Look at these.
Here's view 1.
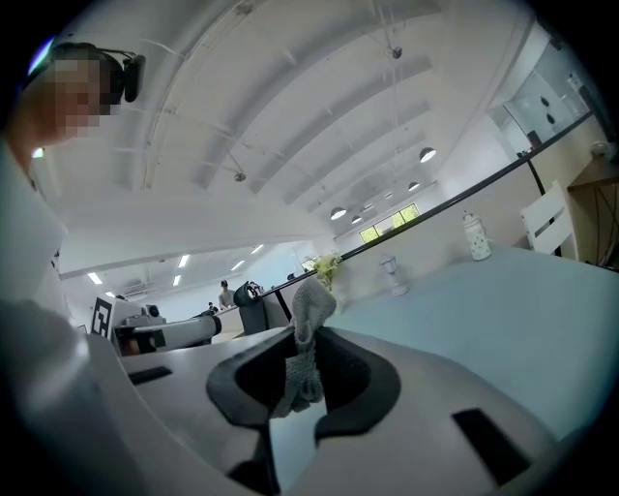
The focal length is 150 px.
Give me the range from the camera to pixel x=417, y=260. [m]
0.6
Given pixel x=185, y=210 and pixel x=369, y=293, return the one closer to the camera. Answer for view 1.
pixel x=369, y=293
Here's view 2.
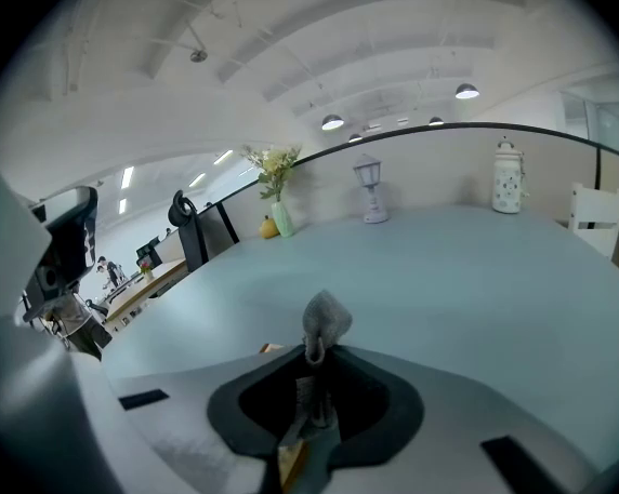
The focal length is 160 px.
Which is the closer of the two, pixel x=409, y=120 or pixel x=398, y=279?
pixel x=398, y=279
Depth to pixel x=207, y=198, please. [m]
6.0
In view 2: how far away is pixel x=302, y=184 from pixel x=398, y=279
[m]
0.5
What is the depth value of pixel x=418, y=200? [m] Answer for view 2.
0.5
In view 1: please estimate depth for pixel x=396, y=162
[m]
4.6
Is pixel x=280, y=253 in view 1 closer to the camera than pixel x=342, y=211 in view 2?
no
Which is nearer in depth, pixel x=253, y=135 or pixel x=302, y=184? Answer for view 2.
pixel x=302, y=184
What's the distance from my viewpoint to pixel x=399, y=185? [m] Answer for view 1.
5.0
